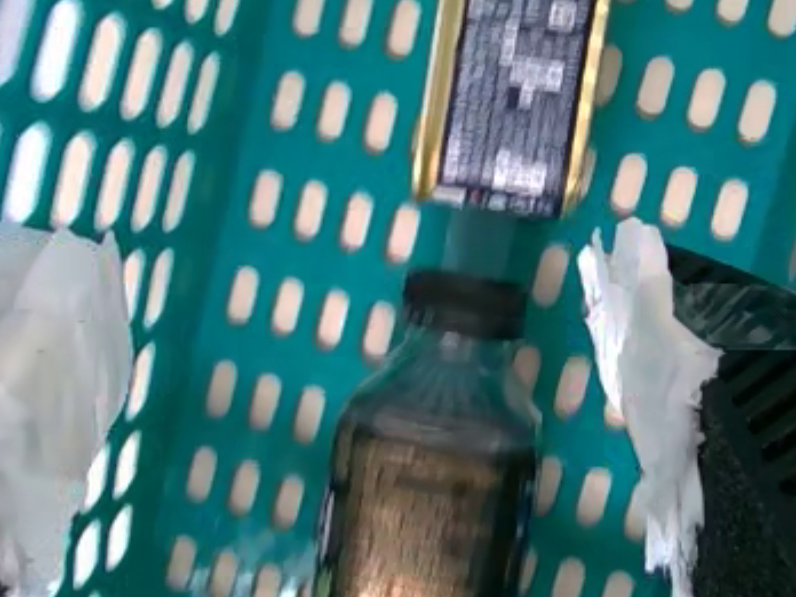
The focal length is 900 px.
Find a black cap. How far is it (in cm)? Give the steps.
Position in the image: (463, 305)
Edges: (402, 292), (523, 316)
Size in the image = √((523 - 402)² + (316 - 292)²) = 123 px
Real size ≈ 3.8 cm
Depth = focal length × real size / size in the image = 900 × 3.8 / 123 = 27.8 cm
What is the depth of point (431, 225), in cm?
32.3
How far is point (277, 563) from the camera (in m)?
0.346
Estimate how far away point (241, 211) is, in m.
0.332
